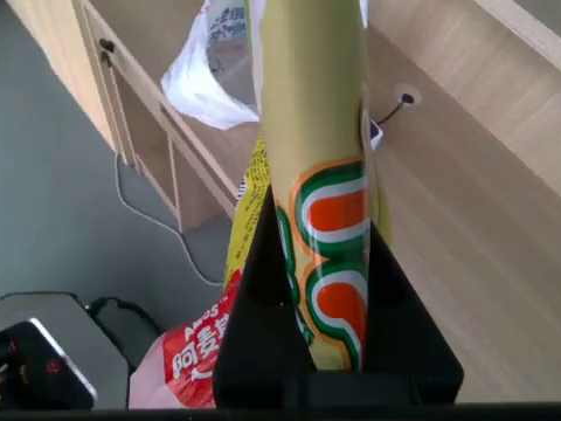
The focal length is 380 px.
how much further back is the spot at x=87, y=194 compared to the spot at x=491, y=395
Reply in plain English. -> The additional distance from the camera to the spot at x=87, y=194, beyond the spot at x=491, y=395, is 0.675 m.
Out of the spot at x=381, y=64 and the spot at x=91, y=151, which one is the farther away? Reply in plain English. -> Depth comparison of the spot at x=381, y=64 and the spot at x=91, y=151: the farther is the spot at x=91, y=151.
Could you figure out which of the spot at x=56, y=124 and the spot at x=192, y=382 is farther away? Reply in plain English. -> Out of the spot at x=56, y=124 and the spot at x=192, y=382, the one further from the camera is the spot at x=56, y=124.
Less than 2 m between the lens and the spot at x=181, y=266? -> yes
